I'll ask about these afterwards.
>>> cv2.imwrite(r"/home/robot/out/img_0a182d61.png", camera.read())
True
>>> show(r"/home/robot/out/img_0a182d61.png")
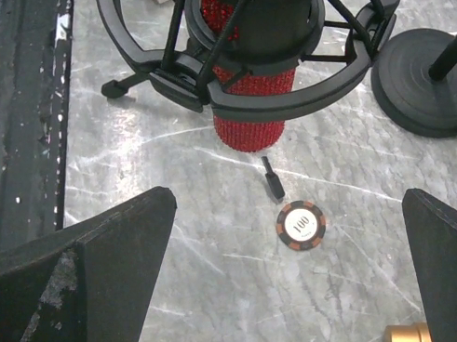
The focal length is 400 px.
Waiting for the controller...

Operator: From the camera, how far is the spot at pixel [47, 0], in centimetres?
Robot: 41.1 centimetres.
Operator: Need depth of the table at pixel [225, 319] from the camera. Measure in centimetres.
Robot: 30.9 centimetres.
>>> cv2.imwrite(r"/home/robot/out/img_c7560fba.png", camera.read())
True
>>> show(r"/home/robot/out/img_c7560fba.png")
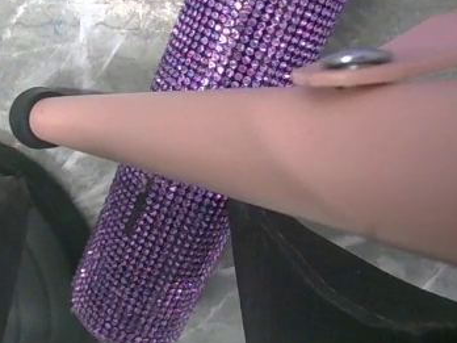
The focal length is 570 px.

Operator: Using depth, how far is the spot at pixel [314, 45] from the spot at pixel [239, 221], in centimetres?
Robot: 5.0 centimetres.
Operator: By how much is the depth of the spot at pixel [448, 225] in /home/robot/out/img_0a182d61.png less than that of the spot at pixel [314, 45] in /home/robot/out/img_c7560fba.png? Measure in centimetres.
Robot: 4.8 centimetres.
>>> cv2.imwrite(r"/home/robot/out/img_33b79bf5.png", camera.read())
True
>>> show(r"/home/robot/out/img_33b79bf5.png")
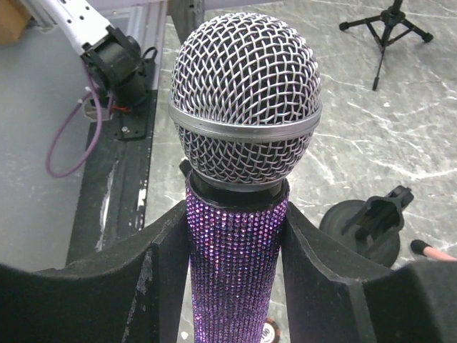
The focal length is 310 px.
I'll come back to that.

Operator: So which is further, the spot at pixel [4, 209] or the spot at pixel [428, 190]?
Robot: The spot at pixel [4, 209].
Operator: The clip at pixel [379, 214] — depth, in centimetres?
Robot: 28.2 centimetres.
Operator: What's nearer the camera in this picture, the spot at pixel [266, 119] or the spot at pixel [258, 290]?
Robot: The spot at pixel [266, 119].
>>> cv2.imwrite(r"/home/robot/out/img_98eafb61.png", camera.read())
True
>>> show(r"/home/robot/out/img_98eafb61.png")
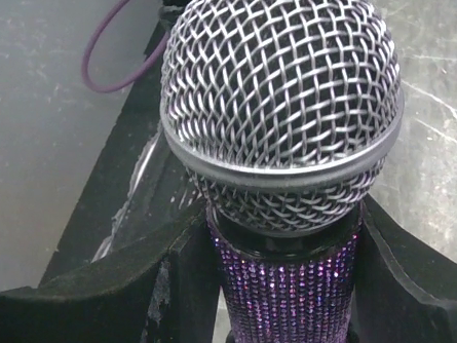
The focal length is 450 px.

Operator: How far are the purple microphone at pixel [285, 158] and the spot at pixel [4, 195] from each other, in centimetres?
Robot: 50.8 centimetres.
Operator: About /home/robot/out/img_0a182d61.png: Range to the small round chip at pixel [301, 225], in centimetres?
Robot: 32.6 centimetres.
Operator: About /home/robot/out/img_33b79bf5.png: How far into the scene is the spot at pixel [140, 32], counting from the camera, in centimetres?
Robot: 72.2 centimetres.
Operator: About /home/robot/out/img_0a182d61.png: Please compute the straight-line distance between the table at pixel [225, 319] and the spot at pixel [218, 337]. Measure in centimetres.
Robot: 1.3 centimetres.
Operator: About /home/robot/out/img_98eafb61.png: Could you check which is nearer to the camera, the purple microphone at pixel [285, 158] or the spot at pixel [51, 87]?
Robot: The purple microphone at pixel [285, 158].
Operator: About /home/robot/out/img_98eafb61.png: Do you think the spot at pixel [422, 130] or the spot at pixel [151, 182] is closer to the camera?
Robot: The spot at pixel [422, 130].
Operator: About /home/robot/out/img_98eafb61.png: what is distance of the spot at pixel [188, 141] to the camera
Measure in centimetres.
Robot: 8.6 centimetres.
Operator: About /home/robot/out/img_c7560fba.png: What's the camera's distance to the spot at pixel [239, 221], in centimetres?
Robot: 12.7 centimetres.
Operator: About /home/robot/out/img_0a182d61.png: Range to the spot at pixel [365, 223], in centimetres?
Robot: 32.4 centimetres.
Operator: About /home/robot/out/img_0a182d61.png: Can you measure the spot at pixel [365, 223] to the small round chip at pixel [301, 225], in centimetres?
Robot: 5.5 centimetres.
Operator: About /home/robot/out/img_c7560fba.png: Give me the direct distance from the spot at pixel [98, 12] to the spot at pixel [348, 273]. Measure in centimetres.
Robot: 12.8 centimetres.
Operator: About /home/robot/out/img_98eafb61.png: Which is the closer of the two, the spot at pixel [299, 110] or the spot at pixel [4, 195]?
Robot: The spot at pixel [299, 110].
